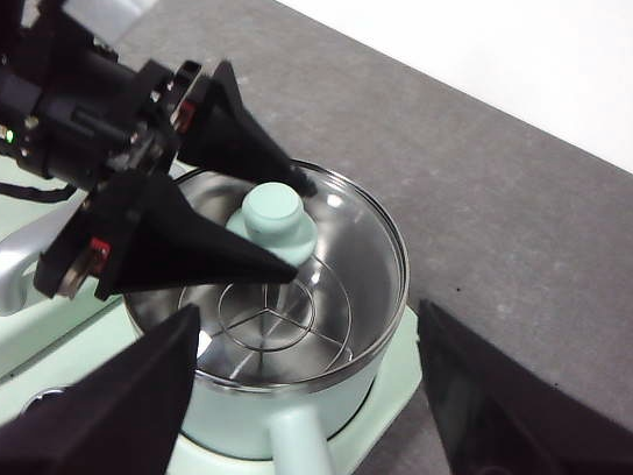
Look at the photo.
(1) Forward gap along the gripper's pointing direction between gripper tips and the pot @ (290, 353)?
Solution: Approx. 14.0 cm
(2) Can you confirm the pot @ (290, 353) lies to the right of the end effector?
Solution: No
